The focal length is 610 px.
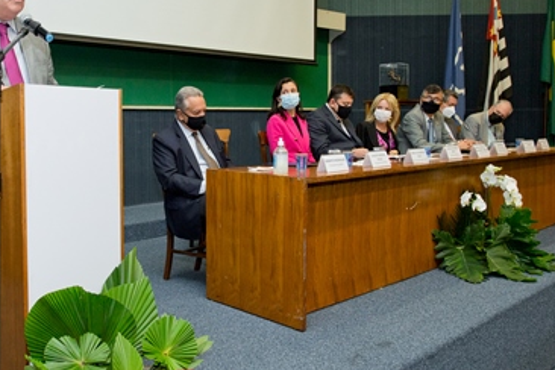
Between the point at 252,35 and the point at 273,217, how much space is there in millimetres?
3403

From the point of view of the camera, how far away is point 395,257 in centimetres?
309

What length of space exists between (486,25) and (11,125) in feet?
21.1

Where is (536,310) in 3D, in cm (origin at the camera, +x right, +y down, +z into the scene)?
(116, 56, 294)

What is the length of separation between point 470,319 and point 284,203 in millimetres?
856

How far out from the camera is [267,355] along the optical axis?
6.95 ft

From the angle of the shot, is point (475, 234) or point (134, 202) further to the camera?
point (134, 202)

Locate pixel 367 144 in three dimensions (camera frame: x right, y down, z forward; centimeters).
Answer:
(66, -30, 458)

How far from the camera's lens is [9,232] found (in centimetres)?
146

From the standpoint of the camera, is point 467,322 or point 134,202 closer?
point 467,322

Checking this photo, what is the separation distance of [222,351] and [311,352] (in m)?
0.31

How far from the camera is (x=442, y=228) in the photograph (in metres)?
3.43

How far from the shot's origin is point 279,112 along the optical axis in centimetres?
376

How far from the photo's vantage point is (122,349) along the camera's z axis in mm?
1434

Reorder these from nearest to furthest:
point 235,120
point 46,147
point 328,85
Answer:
point 46,147 < point 235,120 < point 328,85

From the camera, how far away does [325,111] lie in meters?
4.02

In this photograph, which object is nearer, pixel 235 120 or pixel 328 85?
pixel 235 120

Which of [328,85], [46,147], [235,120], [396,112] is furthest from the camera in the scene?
[328,85]

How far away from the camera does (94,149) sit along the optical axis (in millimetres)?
1578

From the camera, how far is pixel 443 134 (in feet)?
15.2

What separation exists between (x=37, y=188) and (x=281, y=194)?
3.89ft

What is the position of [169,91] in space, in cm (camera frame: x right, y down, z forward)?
(-97, -83, 529)

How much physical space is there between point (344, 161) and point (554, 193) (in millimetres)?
2578
